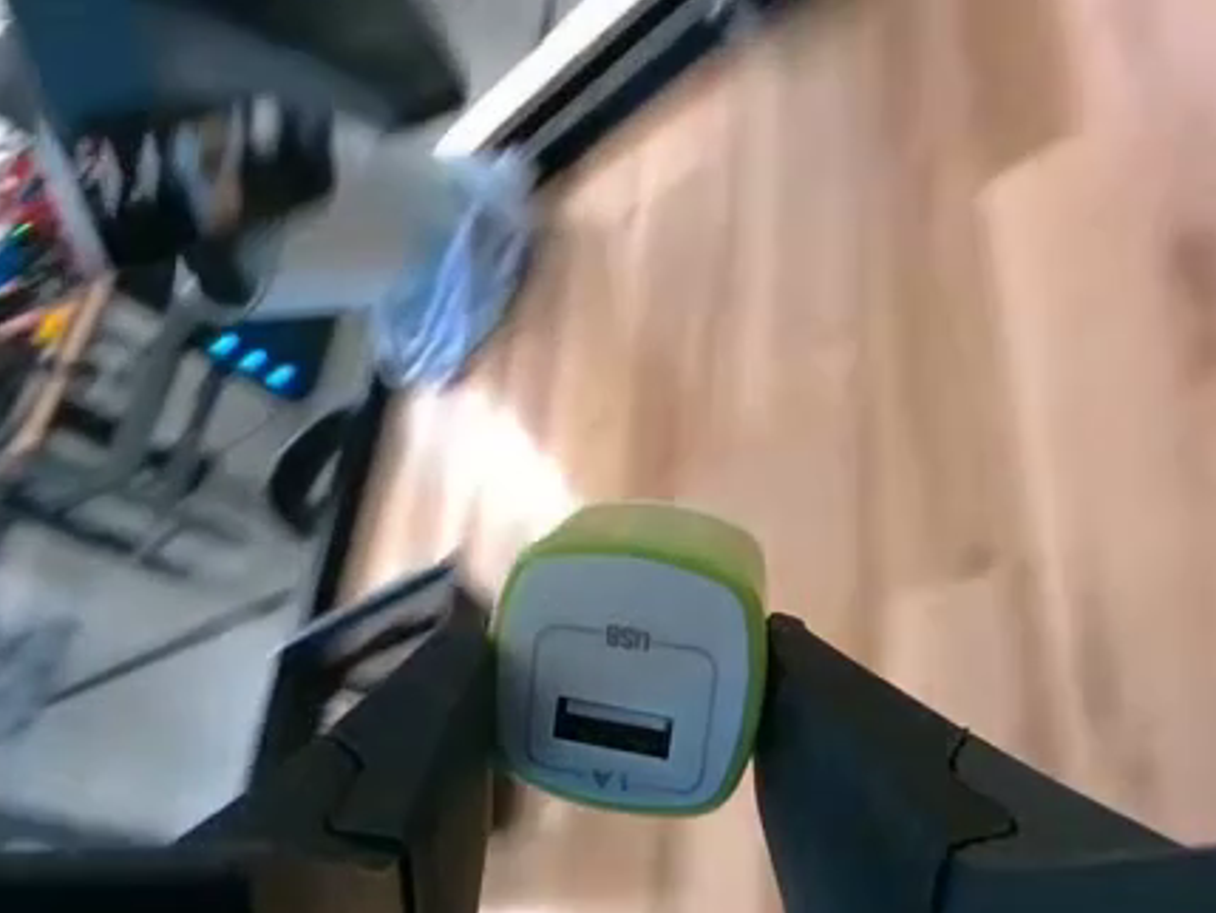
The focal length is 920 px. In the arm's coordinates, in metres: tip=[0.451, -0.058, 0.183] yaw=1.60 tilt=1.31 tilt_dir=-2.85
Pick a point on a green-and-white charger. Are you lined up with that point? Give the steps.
Green-and-white charger: pixel (630, 616)
Where the gripper would land, going straight down: (628, 674)
Offset right in the image ≈ 0.012 m
Offset up in the image ≈ -0.007 m (measured in the arm's xy plane; from this camera angle, the point appears above the landing spot)
Image right, in the arm's axes = (cos(yaw), sin(yaw)) = (cos(1.60), sin(1.60)) = (-0.029, 1.000)
Image up, in the arm's axes = (-sin(yaw), cos(yaw)) = (-1.000, -0.029)
Move = offset right · image right + offset up · image up = 0.012 · (-0.029, 1.000) + (-0.007) · (-1.000, -0.029) = (0.007, 0.012) m
Target = tip + move = (0.451, -0.058) + (0.007, 0.012) = (0.458, -0.046) m
Distance to move = √(0.007² + 0.012²) = 0.014 m
Lined up (within 0.02 m)? 0.014 < 0.02, so yes
